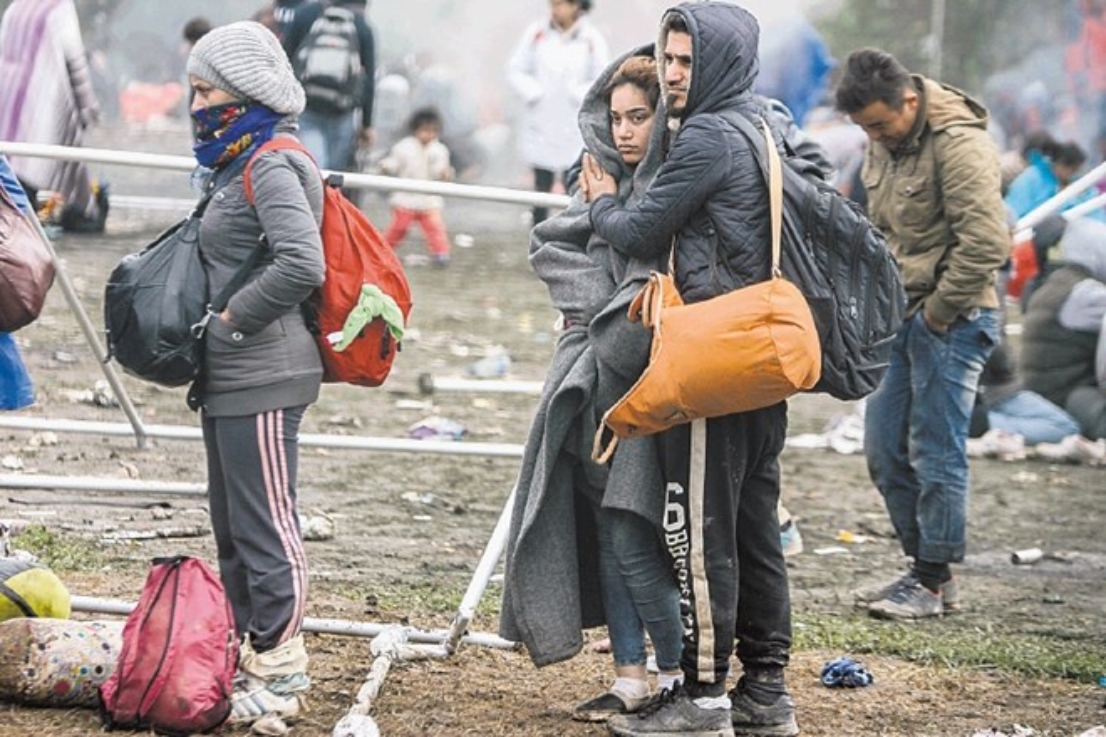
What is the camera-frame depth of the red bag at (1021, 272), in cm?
2246.9
